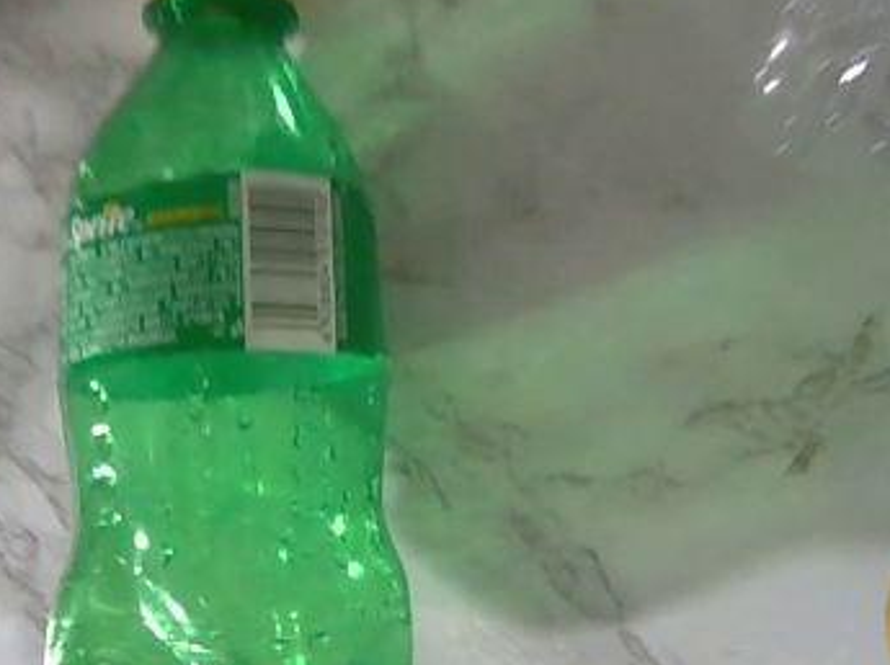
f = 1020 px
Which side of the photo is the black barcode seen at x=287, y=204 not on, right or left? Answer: right
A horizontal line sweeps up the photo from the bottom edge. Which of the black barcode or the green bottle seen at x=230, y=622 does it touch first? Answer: the green bottle
